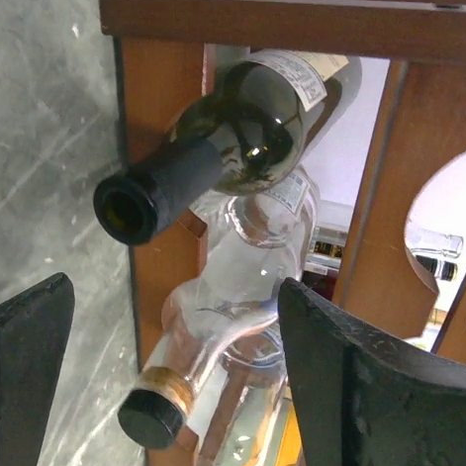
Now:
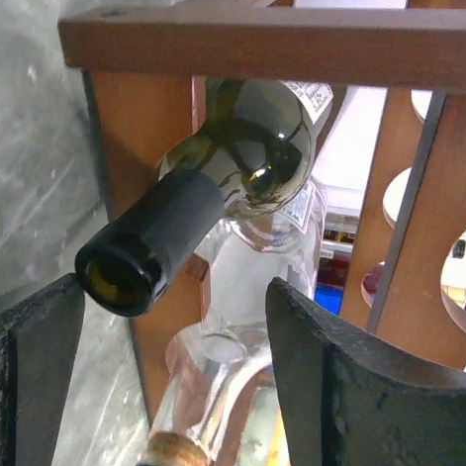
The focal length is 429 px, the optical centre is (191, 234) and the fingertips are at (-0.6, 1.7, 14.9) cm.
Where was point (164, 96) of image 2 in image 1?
[180, 64]
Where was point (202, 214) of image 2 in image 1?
[203, 169]
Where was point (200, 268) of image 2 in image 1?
[199, 226]
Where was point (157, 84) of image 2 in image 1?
[175, 53]
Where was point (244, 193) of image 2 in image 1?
[241, 166]
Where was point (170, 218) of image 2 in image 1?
[176, 167]
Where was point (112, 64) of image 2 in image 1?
[139, 31]
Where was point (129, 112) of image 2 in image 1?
[149, 78]
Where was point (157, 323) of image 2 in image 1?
[156, 279]
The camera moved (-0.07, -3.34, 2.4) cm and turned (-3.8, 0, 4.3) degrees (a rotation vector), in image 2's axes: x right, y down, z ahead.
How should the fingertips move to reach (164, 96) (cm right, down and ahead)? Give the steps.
Match in image 1: (180, 64)
Lens distortion: small
Without the rotation = (180, 64) rotated by (3.8, 0, -4.3) degrees = (166, 32)
Shift in y = 32 - 96 = -64 px
Pixels from centre = 32 - 234 = -202 px
Depth = (focal length × move down - pixels from centre × move ahead) / shift = (429 × (-3.34) - (-202) × 2.4) / (-64) = (-1432.86 - (-484.8)) / (-64) = -948.06 / (-64) = 14.8 cm
Right of the camera = (x - centre x) × depth / focal length = (164 - 191) × 14.8 / 429 = -0.9 cm
Down from the camera = (y - centre y) × depth / focal length = (96 - 234) × 14.8 / 429 = -4.8 cm
From the fingertips = (right, down, depth) - fingertips = (-0.9, -4.8, 14.8) - (-0.6, 1.7, 14.9) = (-0.3, -6.5, -0.1) cm
Between the fingers? no
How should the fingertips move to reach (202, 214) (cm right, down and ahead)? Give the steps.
Match in image 1: (203, 169)
Lens distortion: small
Without the rotation = (203, 169) rotated by (3.8, 0, -4.3) degrees = (197, 139)
Shift in y = 139 - 214 = -75 px
Pixels from centre = 139 - 234 = -95 px
Depth = (focal length × move down - pixels from centre × move ahead) / shift = (429 × (-3.34) - (-95) × 2.4) / (-75) = (-1432.86 - (-228)) / (-75) = -1204.86 / (-75) = 16.1 cm
Right of the camera = (x - centre x) × depth / focal length = (202 - 191) × 16.1 / 429 = 0.4 cm
Down from the camera = (y - centre y) × depth / focal length = (214 - 234) × 16.1 / 429 = -0.8 cm
From the fingertips = (right, down, depth) - fingertips = (0.4, -0.8, 16.1) - (-0.6, 1.7, 14.9) = (1.0, -2.5, 1.2) cm
Between the fingers? no
